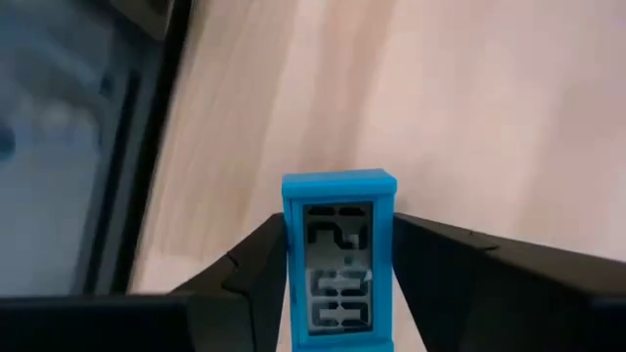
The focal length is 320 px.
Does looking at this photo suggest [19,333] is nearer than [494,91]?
Yes

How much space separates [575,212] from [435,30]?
0.119 m

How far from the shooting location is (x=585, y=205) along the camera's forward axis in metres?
0.164

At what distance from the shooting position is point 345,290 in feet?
0.322

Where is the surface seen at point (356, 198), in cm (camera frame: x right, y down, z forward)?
(1.3, 0.7, 9.4)

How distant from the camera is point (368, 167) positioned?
0.159 meters

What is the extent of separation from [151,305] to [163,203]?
136 millimetres

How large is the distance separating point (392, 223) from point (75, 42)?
164mm

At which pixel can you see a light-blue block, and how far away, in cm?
[339,256], 9.7 cm

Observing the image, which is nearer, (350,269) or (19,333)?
(19,333)

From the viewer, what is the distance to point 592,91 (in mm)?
159

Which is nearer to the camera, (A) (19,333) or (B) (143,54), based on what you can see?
(A) (19,333)

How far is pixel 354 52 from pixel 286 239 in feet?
0.336

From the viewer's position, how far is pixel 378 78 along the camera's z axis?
0.156 meters

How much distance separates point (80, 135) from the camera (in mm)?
152

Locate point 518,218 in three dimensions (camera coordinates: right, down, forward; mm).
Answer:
(107, 23, 164)

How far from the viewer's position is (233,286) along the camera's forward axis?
0.195ft

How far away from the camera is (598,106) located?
16.0 centimetres
